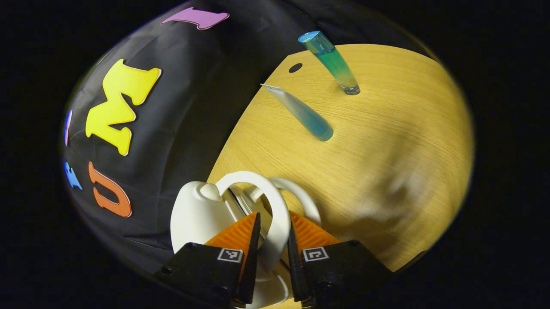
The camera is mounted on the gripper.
Need depth of the surface at (201, 119) from the camera. Roughly is fine. 37 centimeters
Which of the surface at (178, 202) and the surface at (199, 173) is at the front, depth-wise? the surface at (178, 202)
Range to the surface at (280, 59)? Roughly is fine. 39 centimeters
